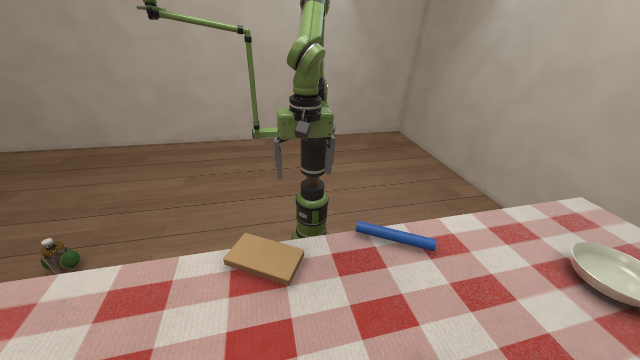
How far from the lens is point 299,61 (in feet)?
1.40

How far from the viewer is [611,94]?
1438 millimetres

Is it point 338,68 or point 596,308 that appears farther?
point 338,68

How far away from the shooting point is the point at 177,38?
8.037 feet

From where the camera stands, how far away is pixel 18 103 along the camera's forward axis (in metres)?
2.42

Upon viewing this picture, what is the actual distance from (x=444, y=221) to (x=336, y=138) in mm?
2609

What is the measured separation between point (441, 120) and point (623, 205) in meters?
1.63

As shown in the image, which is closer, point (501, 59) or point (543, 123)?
point (543, 123)

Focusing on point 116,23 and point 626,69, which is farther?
point 116,23

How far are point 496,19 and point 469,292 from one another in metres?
2.46

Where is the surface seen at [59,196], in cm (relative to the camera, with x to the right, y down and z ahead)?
(-213.7, 13.5, 201.9)

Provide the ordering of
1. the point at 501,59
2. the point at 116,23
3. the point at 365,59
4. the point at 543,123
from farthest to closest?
the point at 365,59 → the point at 116,23 → the point at 501,59 → the point at 543,123

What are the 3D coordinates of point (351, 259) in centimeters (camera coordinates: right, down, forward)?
(8.4, 21.1, 65.4)

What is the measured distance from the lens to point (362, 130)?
3.50m

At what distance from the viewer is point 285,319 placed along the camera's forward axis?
514 mm

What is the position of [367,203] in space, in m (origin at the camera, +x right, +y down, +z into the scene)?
(0.409, 0.202, 2.119)

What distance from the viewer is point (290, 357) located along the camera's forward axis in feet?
1.50

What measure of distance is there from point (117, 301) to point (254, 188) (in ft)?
5.65

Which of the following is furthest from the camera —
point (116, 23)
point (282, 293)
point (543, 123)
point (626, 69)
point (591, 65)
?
point (116, 23)

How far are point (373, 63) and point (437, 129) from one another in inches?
44.11

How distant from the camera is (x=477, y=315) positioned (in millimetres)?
539

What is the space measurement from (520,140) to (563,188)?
46.1 centimetres

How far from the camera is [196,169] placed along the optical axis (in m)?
2.47
